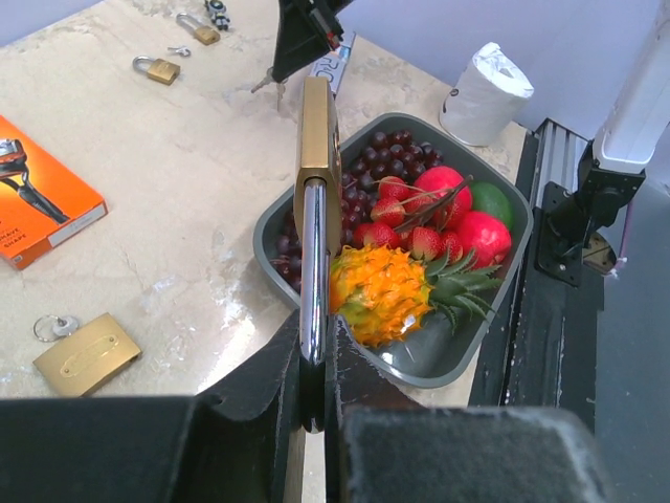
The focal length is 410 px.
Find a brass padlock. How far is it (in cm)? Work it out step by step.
Pixel: (159, 70)
Opposite edges: (133, 61), (177, 76)
Size in pixels = sqrt((177 - 133)^2 + (76 - 61)^2) = 46 px
Actual size: about 6.5 cm
Depth = focal length * actual size / size in pixels = 410 * 6.5 / 46 = 57.9 cm
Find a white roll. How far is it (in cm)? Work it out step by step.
Pixel: (492, 91)
Opposite edges: (459, 77), (510, 119)
Size in pixels = sqrt((510 - 459)^2 + (119 - 77)^2) = 66 px
Actual size: about 10.6 cm
Depth = focal length * actual size / size in pixels = 410 * 10.6 / 66 = 65.8 cm
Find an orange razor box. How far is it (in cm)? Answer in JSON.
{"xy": [47, 204], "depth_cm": 39.5}
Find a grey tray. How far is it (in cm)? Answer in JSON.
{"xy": [436, 353], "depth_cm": 44.5}
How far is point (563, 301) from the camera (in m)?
0.557
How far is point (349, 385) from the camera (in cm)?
8.3
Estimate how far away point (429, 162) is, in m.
0.566
